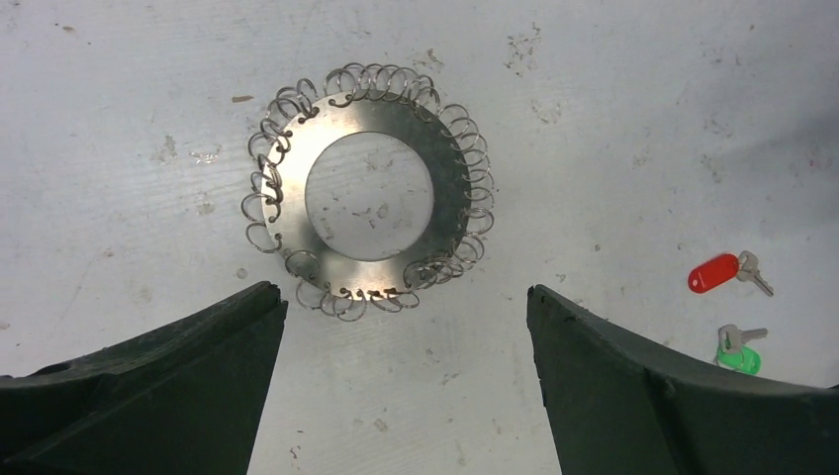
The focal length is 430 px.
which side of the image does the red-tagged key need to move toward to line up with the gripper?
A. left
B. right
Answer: A
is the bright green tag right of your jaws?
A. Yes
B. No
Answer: A
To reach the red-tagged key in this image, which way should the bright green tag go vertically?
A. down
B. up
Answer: B
